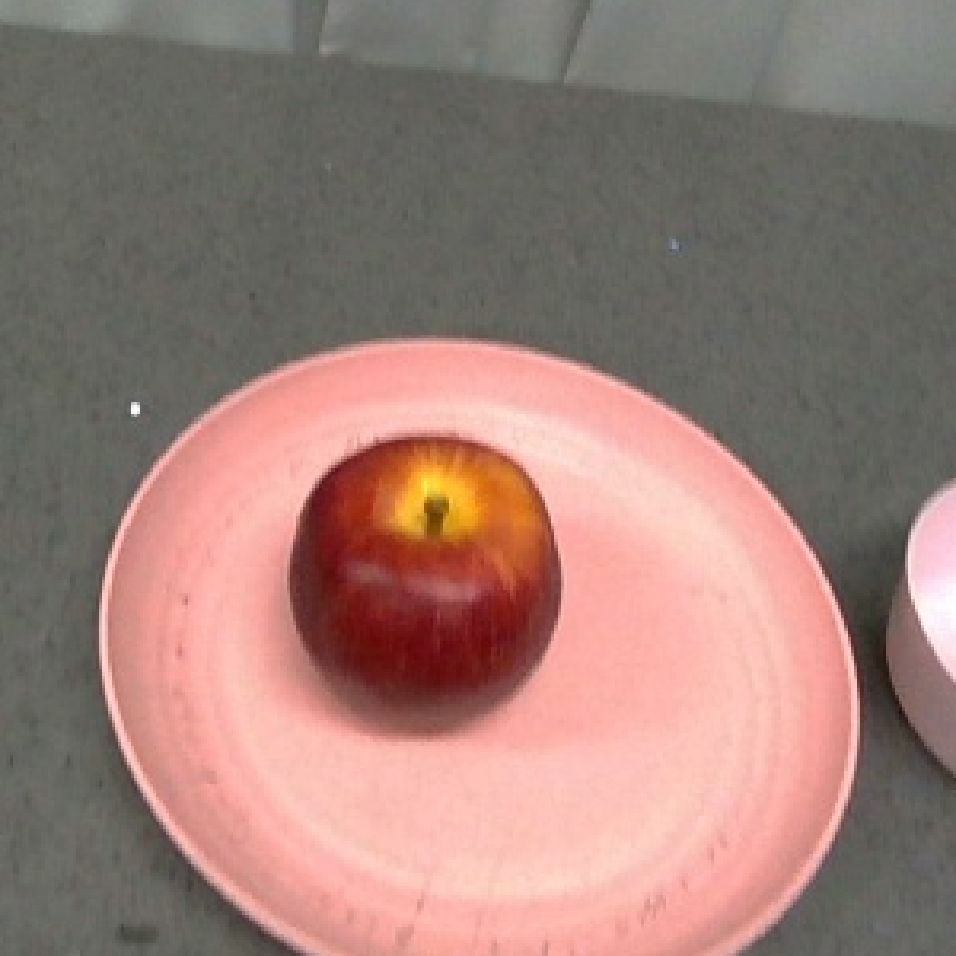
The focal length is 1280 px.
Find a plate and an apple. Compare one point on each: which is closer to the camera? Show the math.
Plate: pixel (638, 779), depth ≈ 37.7 cm
Apple: pixel (425, 565), depth ≈ 33.5 cm
Depths: 33.5 < 37.7
Closer to the camera: apple
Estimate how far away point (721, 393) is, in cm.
51.0
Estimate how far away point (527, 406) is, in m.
0.46
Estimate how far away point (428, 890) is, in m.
0.35
